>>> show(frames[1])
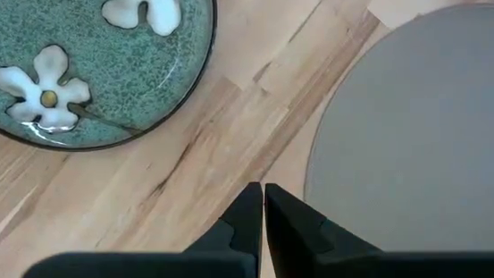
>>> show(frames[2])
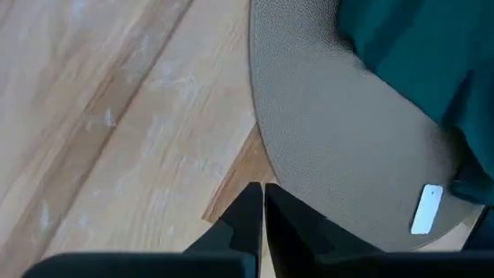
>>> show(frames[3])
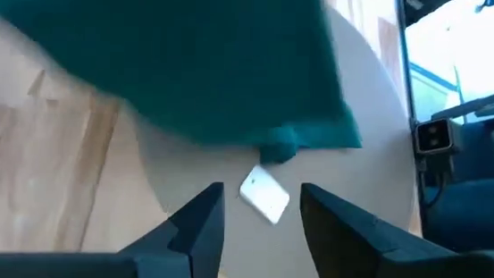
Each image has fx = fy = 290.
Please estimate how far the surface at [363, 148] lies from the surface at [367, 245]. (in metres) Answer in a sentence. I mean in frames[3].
It comes to 0.328 m.

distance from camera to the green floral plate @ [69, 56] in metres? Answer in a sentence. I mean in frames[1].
It's 0.226 m away.

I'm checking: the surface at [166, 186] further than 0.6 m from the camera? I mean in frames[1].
no

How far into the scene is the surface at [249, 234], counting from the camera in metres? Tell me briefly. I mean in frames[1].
Roughly 0.065 m from the viewpoint.

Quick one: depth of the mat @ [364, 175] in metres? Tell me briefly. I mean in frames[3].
0.355 m or so.

